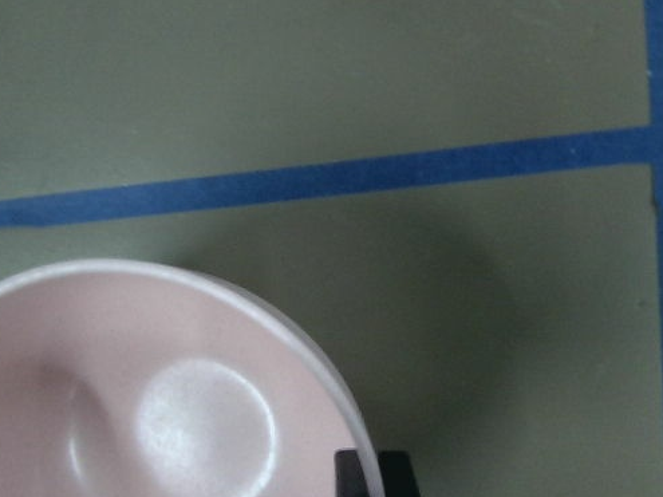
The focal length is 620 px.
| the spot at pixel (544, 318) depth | 19 centimetres |
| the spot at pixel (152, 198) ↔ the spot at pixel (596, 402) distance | 15 centimetres |
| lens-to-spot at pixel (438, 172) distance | 19 centimetres |
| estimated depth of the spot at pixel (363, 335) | 19 centimetres |
